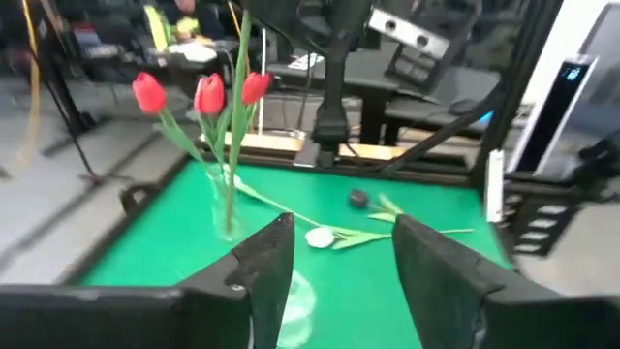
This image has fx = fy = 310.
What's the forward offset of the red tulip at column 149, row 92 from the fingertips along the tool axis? about 294 mm
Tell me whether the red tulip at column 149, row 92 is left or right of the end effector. left
